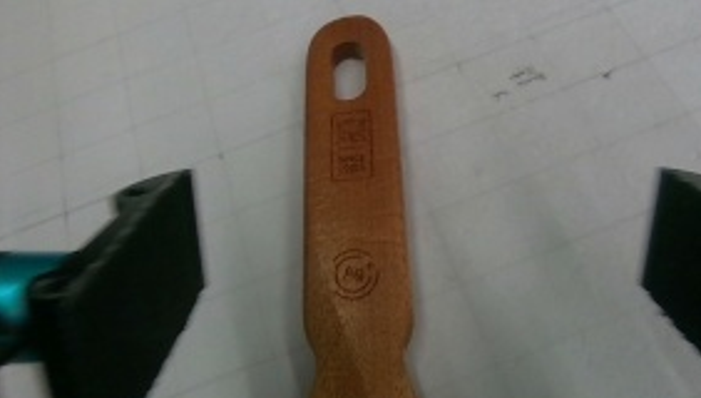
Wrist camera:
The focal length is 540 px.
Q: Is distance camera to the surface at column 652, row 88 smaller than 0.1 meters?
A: No
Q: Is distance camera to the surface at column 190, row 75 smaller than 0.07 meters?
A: No
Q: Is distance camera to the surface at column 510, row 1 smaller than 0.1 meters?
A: No
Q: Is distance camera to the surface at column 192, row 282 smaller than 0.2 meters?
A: Yes
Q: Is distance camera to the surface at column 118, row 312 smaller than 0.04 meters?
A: No
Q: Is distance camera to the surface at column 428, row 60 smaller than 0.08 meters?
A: No
